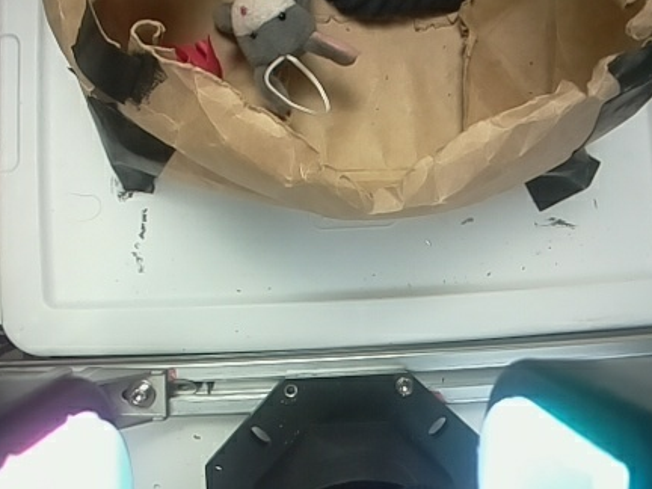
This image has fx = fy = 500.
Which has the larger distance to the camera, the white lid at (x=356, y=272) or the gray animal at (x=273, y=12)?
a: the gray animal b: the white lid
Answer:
b
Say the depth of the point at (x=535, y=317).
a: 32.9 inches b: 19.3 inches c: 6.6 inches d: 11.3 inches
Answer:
d
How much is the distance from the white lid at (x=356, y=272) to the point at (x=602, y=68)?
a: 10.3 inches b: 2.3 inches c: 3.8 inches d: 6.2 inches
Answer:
d
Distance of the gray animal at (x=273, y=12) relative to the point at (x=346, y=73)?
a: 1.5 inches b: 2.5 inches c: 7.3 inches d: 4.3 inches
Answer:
b
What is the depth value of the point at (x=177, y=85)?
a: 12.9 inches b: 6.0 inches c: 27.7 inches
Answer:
b
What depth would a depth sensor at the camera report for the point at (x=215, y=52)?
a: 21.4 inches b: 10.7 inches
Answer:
b
